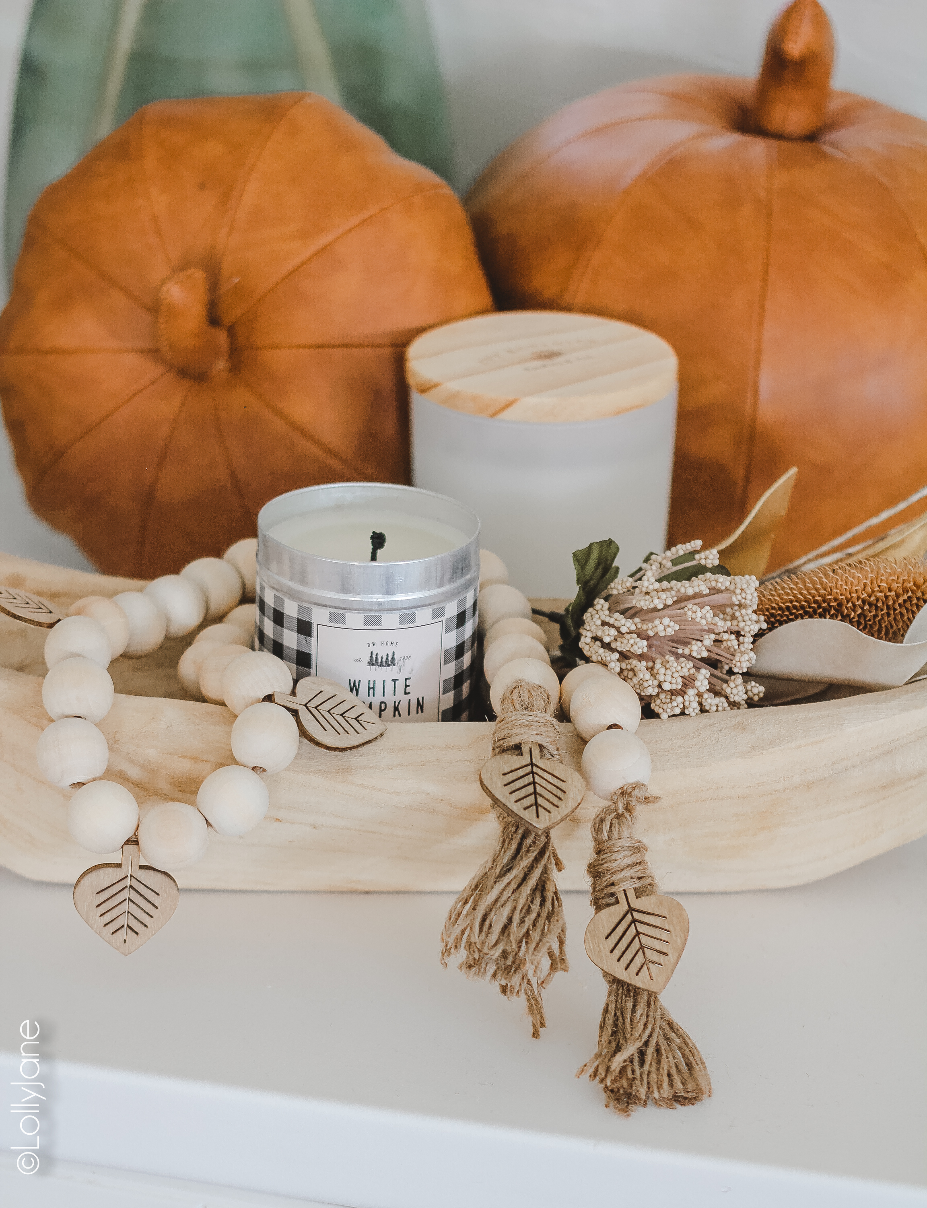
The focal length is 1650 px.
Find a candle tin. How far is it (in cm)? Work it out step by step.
Pixel: (373, 605)
Opposite edges: (260, 514), (470, 685)
Size in pixels = √((470 − 260)² + (685 − 514)²) = 271 px
Physical size ≈ 9.0 cm
Distance = focal length × physical size ÷ size in pixels = 1650 × 9.0 ÷ 271 = 54.8 cm
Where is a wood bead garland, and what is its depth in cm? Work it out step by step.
Pixel: (91, 751)
Opposite edges: (127, 955), (185, 567)
Size in pixels = √((185 − 127)² + (955 − 567)²) = 392 px
Physical size ≈ 12.2 cm
Distance = focal length × physical size ÷ size in pixels = 1650 × 12.2 ÷ 392 = 51.4 cm
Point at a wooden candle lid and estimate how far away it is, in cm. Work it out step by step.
Pixel: (542, 366)
Opposite edges: (406, 364), (674, 369)
Size in pixels = √((674 − 406)² + (369 − 364)²) = 268 px
Physical size ≈ 10.5 cm
Distance = focal length × physical size ÷ size in pixels = 1650 × 10.5 ÷ 268 = 64.6 cm
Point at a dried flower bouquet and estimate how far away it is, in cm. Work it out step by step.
Pixel: (678, 633)
Opposite edges: (596, 599), (753, 662)
Size in pixels = √((753 − 596)² + (662 − 599)²) = 169 px
Physical size ≈ 5.7 cm
Distance = focal length × physical size ÷ size in pixels = 1650 × 5.7 ÷ 169 = 55.7 cm
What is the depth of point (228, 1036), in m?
0.506
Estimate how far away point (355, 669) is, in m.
0.547
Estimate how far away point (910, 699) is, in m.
0.544
